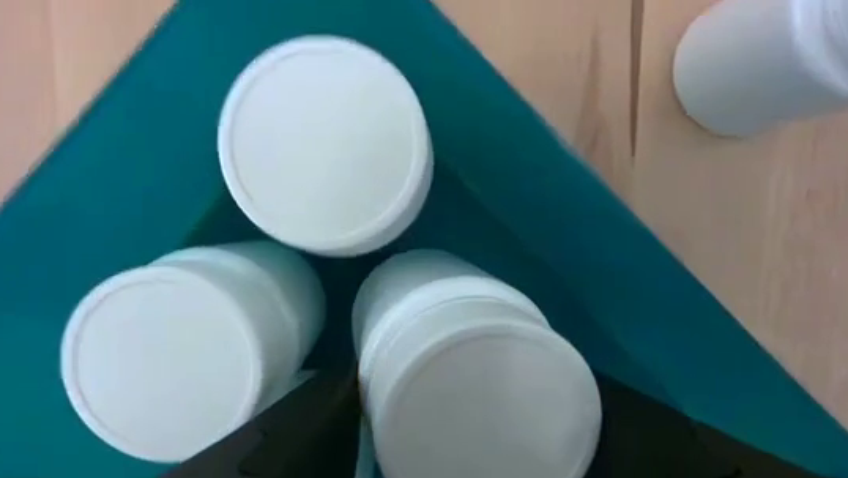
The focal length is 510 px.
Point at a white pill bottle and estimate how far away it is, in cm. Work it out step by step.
Pixel: (478, 406)
Edge pixels: (367, 414), (585, 363)
Size in pixels = sqrt((585 - 367)^2 + (414 - 363)^2) = 224 px
Real size ≈ 3.5 cm
Distance from the camera = focal length * real size / size in pixels = 510 * 3.5 / 224 = 8.0 cm
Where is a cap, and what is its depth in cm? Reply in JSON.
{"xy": [374, 414], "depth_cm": 8.0}
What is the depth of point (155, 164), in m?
0.10
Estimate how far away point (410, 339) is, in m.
0.08
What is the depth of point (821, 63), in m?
0.11
